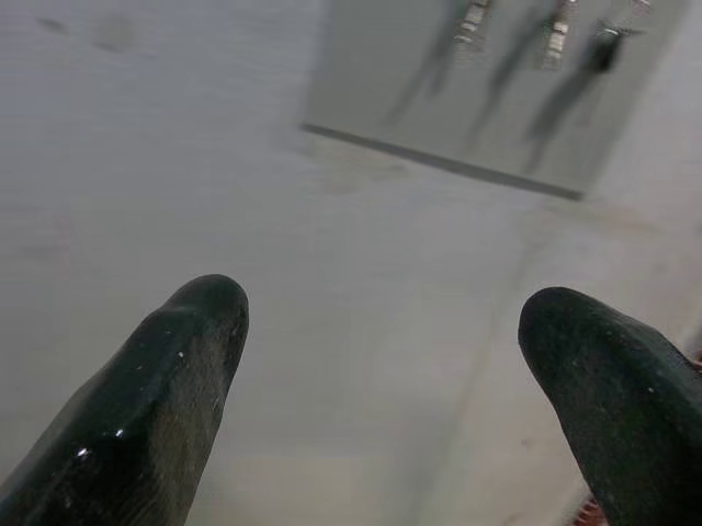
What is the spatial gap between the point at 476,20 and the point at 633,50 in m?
0.16

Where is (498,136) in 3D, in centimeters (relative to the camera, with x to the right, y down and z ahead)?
(13.4, -12.0, 41.6)

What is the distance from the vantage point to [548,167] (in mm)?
443

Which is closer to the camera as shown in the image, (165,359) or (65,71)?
(165,359)

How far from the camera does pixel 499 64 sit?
1.245 ft

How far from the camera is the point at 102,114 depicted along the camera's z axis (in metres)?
0.35

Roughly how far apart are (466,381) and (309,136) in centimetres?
37.6

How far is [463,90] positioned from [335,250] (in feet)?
0.62

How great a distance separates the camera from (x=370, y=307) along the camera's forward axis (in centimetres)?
49.2

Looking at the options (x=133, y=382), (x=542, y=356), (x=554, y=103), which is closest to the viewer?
(x=133, y=382)

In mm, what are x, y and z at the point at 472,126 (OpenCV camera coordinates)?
(107, -126, 406)

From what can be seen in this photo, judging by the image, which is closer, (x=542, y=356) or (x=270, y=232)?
(x=542, y=356)

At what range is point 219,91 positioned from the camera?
14.07 inches

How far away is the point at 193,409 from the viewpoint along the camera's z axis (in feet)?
0.23

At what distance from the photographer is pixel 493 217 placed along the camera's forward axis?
463 millimetres

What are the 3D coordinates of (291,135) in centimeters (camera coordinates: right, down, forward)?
(-5.5, -11.2, 38.4)

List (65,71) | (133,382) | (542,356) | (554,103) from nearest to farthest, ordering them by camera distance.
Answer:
(133,382)
(542,356)
(65,71)
(554,103)

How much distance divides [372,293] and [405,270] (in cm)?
4.3

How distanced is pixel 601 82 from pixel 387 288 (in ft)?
0.93

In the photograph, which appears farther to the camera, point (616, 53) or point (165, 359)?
point (616, 53)

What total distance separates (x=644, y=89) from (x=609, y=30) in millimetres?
78

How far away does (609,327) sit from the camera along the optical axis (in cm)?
7.8

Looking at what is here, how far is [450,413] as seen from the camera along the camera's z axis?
0.61 meters
